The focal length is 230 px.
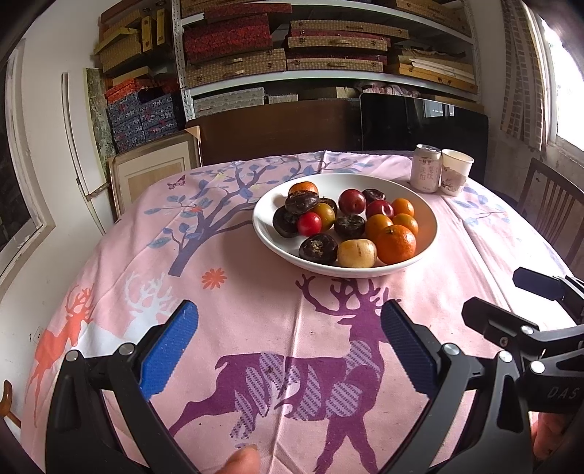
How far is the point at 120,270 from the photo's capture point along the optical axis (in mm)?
264

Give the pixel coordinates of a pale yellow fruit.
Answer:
(357, 253)

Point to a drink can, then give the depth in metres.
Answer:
(426, 168), 0.361 metres

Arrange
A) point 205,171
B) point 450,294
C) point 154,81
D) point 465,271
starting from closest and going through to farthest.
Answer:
point 450,294 < point 465,271 < point 205,171 < point 154,81

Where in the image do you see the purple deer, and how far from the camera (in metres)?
(292, 379), 0.156 metres

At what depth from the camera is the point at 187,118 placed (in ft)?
3.36

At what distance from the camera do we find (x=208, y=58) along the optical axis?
2.582ft

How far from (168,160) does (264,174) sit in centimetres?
86.1

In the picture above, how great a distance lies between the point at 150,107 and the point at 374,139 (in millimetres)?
1317

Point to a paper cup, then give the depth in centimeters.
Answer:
[454, 171], 33.6 centimeters

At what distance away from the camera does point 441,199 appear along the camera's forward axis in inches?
14.23

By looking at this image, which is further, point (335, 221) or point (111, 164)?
point (111, 164)

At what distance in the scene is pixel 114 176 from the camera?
1.04 m

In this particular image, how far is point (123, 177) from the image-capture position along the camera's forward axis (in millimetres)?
1053

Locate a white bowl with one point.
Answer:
[427,208]

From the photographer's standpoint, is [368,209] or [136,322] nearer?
[136,322]

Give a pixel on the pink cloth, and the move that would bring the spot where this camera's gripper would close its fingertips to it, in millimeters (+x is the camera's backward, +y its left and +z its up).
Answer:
[256, 292], offset (-104, 35, -21)

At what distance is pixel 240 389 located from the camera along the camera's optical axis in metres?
0.15

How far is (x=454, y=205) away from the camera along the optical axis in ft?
1.11

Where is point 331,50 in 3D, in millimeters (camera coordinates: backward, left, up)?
(-864, -226, 1014)

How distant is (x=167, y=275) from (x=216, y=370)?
0.15m

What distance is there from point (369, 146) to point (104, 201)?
1615 millimetres

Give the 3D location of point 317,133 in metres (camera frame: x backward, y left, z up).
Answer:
(-1.083, -0.152, 0.557)
